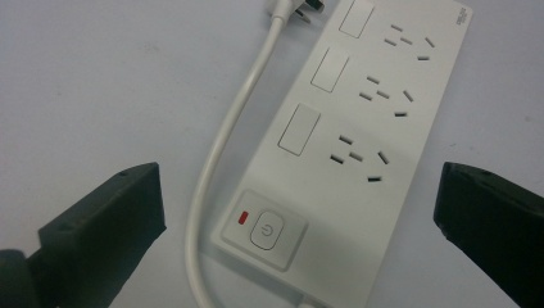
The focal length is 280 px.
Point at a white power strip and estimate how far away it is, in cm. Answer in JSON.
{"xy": [359, 135], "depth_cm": 15.9}
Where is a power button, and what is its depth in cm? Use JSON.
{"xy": [267, 232], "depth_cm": 14.0}
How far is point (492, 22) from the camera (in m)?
0.22
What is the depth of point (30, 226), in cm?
16.0
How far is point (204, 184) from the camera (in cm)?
15.6
